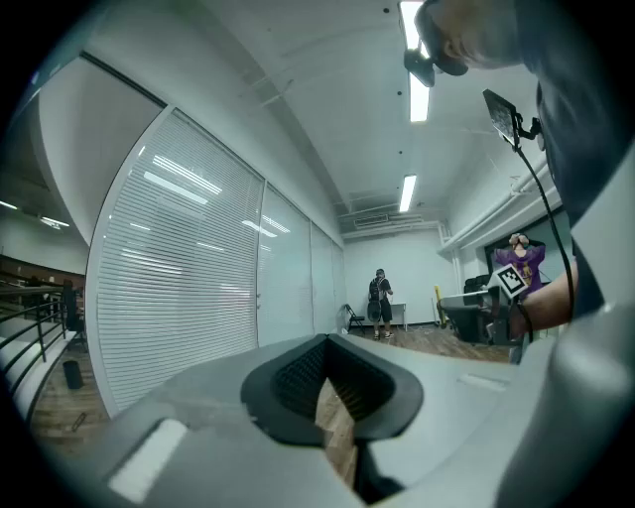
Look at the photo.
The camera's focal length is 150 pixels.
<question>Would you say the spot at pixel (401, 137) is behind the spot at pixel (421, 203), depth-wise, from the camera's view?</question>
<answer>no</answer>
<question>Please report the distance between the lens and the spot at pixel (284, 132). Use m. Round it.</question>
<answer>Roughly 2.2 m from the viewpoint.</answer>
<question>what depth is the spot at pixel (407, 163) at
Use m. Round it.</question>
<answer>Looks like 2.6 m.</answer>
